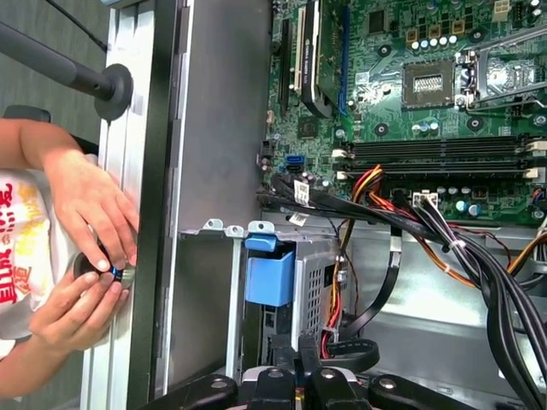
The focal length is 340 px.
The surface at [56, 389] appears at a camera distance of 64.7 in.
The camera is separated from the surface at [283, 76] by 13.7 in.
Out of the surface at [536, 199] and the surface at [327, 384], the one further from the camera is the surface at [536, 199].
